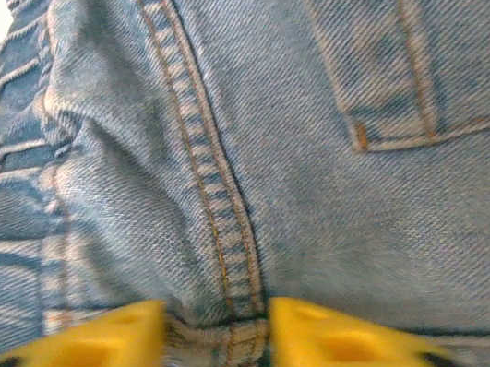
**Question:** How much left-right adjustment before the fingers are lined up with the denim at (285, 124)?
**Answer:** 18 millimetres right.

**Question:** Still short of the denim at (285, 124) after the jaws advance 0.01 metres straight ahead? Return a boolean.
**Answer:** True

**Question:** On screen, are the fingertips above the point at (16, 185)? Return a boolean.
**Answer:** False.

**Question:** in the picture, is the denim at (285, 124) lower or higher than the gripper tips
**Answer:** Higher.

